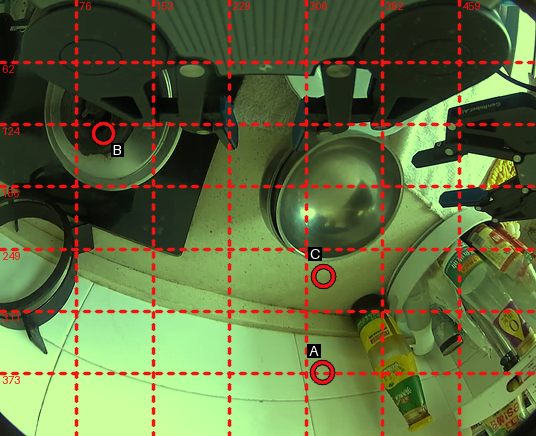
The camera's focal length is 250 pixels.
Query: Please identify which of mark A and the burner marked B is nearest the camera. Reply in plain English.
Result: Between mark A and the burner marked B, the lens is nearest to the burner marked B.
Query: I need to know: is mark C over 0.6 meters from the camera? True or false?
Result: False.
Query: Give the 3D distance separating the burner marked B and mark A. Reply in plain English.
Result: In the real scene, the burner marked B and mark A are separated by 0.424 meters, point to point.
